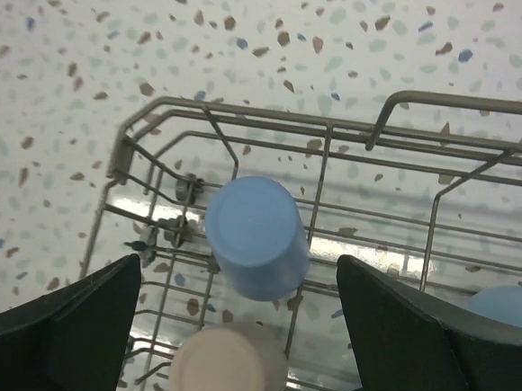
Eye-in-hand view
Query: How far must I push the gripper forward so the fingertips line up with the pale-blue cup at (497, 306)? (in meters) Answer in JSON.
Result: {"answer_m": 0.044}
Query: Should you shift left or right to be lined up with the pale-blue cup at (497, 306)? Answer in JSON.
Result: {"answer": "right"}
